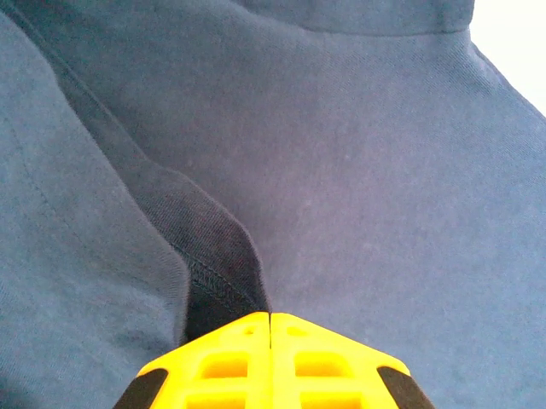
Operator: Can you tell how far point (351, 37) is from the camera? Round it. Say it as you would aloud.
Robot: thirteen centimetres
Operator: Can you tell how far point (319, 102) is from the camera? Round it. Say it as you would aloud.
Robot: thirteen centimetres
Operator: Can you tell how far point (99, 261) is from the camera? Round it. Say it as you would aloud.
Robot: eleven centimetres
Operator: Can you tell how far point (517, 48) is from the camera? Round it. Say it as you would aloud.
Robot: fifteen centimetres
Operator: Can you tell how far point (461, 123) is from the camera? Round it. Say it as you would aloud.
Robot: fifteen centimetres
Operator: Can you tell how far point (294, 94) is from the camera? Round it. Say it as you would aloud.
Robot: thirteen centimetres
